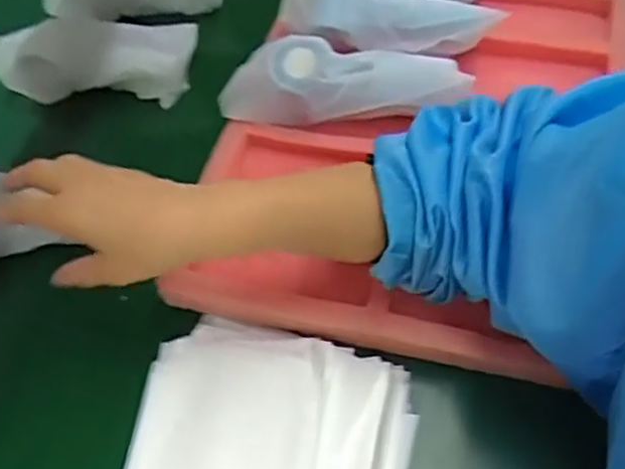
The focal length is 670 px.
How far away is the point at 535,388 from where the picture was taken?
46.1 centimetres

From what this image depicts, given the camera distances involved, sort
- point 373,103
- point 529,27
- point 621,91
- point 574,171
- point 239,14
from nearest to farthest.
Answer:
point 574,171
point 621,91
point 373,103
point 529,27
point 239,14

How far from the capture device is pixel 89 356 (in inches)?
23.20

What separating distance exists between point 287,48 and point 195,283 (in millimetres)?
210

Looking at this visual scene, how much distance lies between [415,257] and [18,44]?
435 millimetres

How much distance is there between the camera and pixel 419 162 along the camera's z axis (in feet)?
1.361

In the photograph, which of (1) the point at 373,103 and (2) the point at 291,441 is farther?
(1) the point at 373,103

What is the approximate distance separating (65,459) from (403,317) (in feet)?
1.147

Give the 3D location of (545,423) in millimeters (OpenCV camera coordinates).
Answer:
(164, 133, 461)

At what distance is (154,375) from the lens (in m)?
0.479

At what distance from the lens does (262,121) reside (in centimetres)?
58.2

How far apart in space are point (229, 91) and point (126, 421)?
11.98 inches

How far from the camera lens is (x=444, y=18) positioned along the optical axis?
595 mm

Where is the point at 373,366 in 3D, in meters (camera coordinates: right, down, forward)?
(0.042, 0.092, 0.456)

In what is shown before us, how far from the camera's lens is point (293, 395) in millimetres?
443

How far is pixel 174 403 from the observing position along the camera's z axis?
45.7cm

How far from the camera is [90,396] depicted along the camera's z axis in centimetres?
59.2

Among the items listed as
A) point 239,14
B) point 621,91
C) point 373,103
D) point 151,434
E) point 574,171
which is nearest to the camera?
point 574,171

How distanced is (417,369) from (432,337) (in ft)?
0.107

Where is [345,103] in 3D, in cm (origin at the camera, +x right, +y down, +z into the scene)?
(2.7, -10.7, 56.4)

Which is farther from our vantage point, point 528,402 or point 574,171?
point 528,402

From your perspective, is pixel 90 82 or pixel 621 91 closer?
pixel 621 91

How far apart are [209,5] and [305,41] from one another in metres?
0.213
